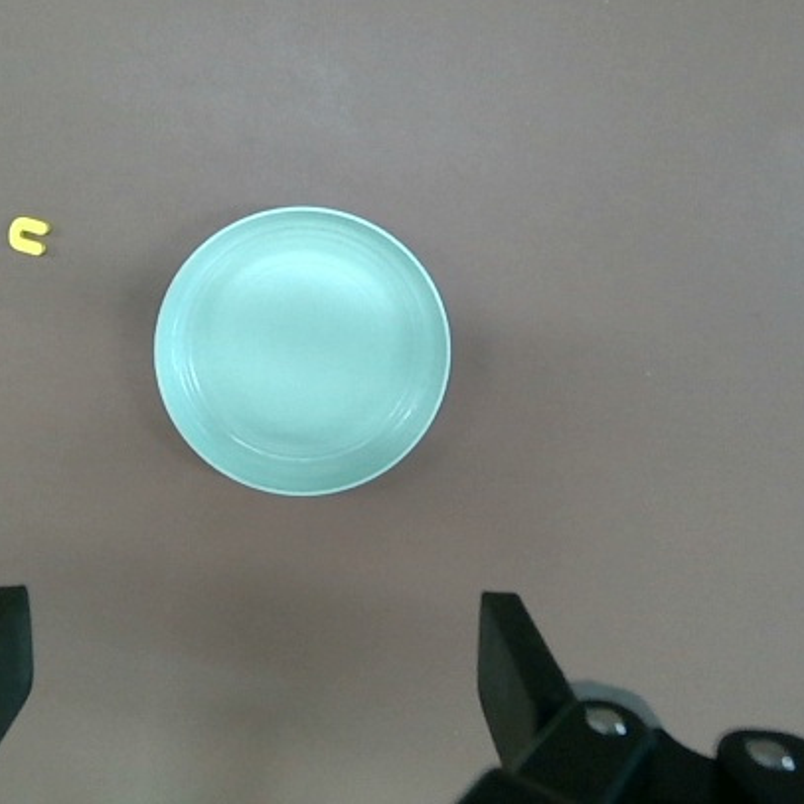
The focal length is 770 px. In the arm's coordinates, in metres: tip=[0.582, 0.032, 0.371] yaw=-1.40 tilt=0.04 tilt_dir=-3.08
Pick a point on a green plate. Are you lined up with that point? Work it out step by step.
Green plate: pixel (303, 350)
Going straight down, the gripper lands at: (294, 333)
Error right in the image ~ 0.006 m
Error up in the image ~ -0.012 m
Image right, in the arm's axes = (cos(yaw), sin(yaw)) = (cos(-1.40), sin(-1.40)) = (0.170, -0.985)
Image up, in the arm's axes = (-sin(yaw), cos(yaw)) = (0.985, 0.170)
Move = error right * image right + error up * image up = 0.006 * (0.170, -0.985) + (-0.012) * (0.985, 0.170) = (-0.011, -0.008) m
Target = tip + move = (0.582, 0.032) + (-0.011, -0.008) = (0.571, 0.024) m
Distance to move = sqrt((-0.011)**2 + (-0.008)**2) = 0.014 m
Lined up (within 0.02 m)? 0.014 < 0.02, so yes
